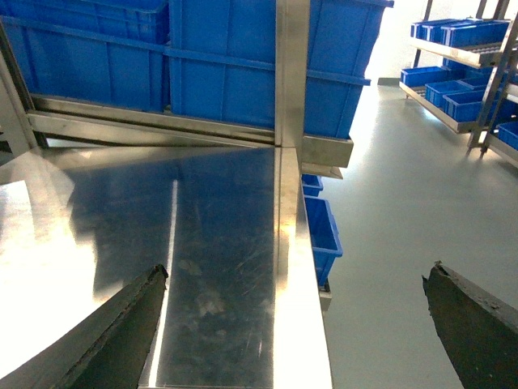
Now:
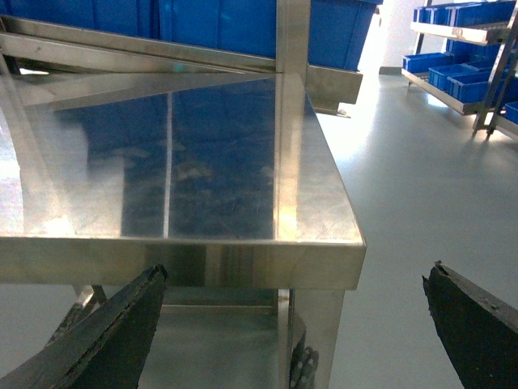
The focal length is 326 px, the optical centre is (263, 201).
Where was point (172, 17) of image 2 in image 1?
[182, 94]
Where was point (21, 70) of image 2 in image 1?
[48, 141]
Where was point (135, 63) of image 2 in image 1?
[149, 137]
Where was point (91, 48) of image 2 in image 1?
[110, 124]
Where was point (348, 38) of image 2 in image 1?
[340, 110]
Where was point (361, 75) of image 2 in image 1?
[352, 143]
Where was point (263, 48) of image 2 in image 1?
[263, 119]
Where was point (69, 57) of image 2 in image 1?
[90, 132]
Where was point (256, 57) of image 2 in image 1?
[257, 128]
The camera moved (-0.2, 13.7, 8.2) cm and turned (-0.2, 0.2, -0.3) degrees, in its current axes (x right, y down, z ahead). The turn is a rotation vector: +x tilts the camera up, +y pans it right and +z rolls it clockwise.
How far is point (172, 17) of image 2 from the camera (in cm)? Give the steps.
Match in image 1: (182, 94)
Lens distortion: small
Without the rotation = (182, 94) rotated by (0.2, -0.2, 0.3) degrees = (181, 92)
Shift in y = 92 − 17 = 75 px
Pixels from centre = 92 − 201 = -109 px
Depth = (focal length × move down − pixels from centre × move ahead) / shift = (326 × 13.7 − (-109) × 8.2) / 75 = (4466.2 − (-893.8)) / 75 = 5360 / 75 = 71.5 cm
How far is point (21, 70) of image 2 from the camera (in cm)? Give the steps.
Match in image 1: (48, 141)
Lens distortion: small
Without the rotation = (48, 141) rotated by (0.2, -0.2, 0.3) degrees = (47, 139)
Shift in y = 139 − 70 = 69 px
Pixels from centre = 139 − 201 = -62 px
Depth = (focal length × move down − pixels from centre × move ahead) / shift = (326 × 13.7 − (-62) × 8.2) / 69 = (4466.2 − (-508.4)) / 69 = 4974.6 / 69 = 72.1 cm
